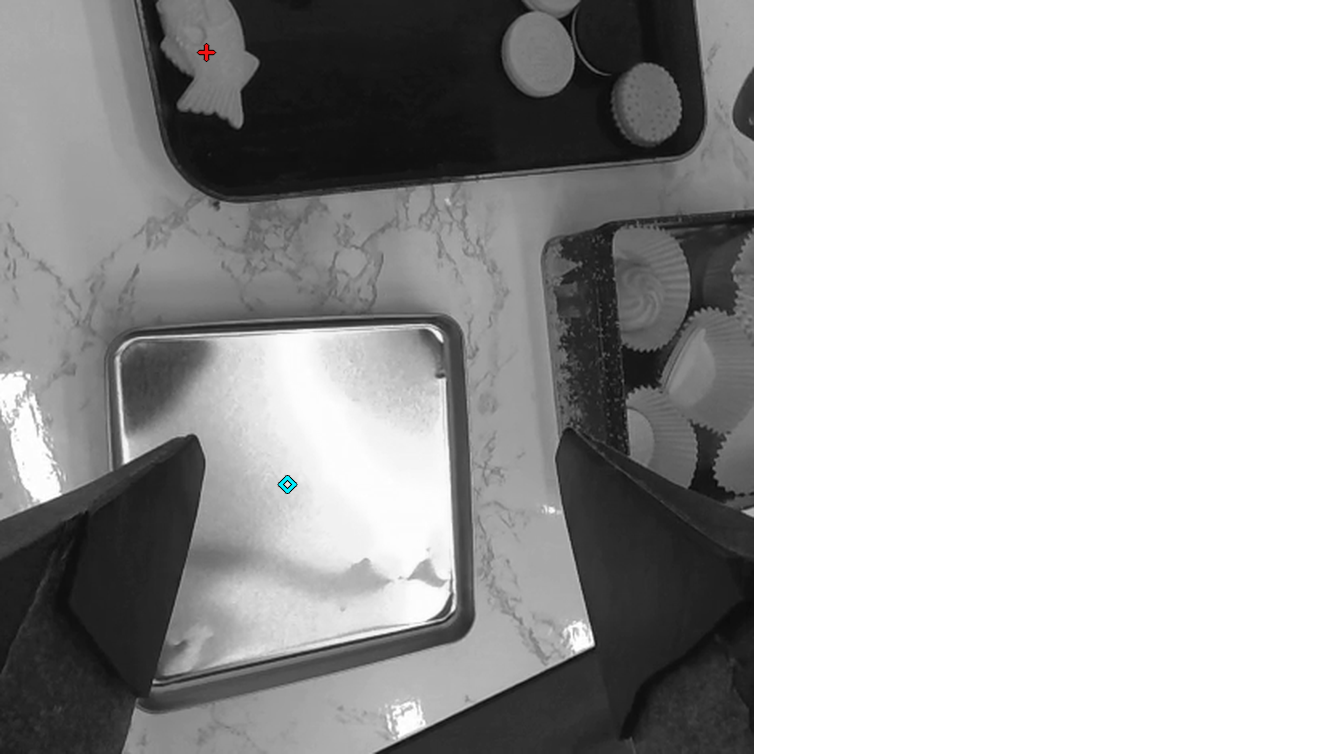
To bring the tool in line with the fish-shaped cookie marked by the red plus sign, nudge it left.
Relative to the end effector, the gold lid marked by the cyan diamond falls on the left.
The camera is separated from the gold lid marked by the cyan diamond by 309 mm.
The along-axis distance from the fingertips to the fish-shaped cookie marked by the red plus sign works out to 200 mm.
